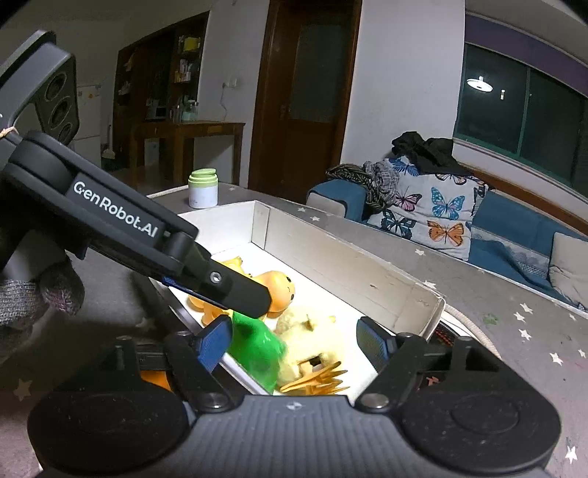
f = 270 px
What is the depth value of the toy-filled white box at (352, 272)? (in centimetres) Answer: 29.7 cm
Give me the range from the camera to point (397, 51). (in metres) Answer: 1.433 m
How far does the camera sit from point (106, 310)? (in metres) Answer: 0.258 m
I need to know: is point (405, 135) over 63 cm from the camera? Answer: yes
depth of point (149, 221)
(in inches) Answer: 3.6 in
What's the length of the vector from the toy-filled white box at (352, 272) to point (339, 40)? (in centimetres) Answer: 231.6 cm
